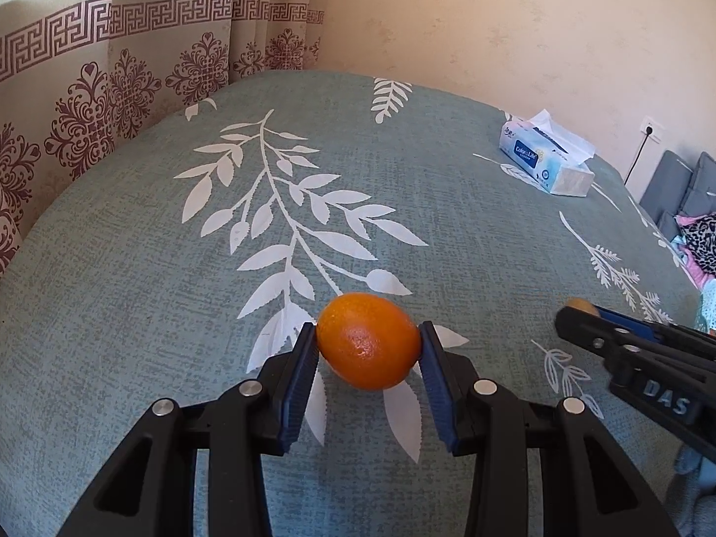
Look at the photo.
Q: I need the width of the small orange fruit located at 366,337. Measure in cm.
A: I'd put it at 4.0 centimeters.
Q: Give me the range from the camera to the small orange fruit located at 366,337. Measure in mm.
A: About 104 millimeters.
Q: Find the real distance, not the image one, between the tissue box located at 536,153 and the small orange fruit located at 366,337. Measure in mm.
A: About 351 millimeters.
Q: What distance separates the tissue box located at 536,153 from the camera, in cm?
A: Somewhere near 33.1 centimeters.
